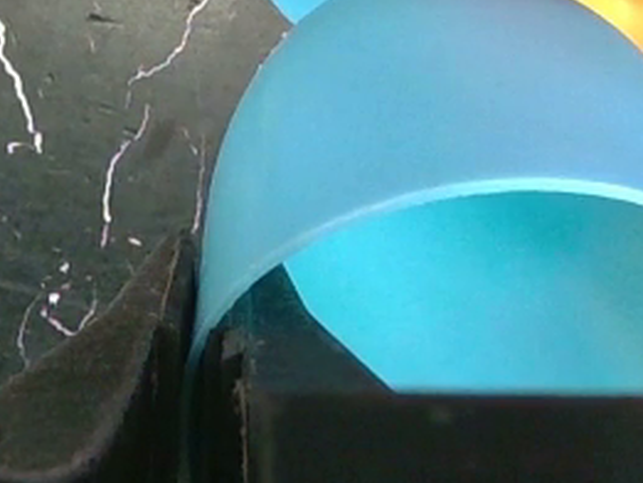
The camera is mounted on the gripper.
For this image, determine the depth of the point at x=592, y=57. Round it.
Approximately 12 cm.
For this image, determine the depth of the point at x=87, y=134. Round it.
Approximately 29 cm.
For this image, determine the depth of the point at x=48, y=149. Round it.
Approximately 29 cm.
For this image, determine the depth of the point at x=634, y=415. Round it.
Approximately 4 cm.
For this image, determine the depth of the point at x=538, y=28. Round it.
Approximately 12 cm.
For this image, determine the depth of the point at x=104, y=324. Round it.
Approximately 10 cm.
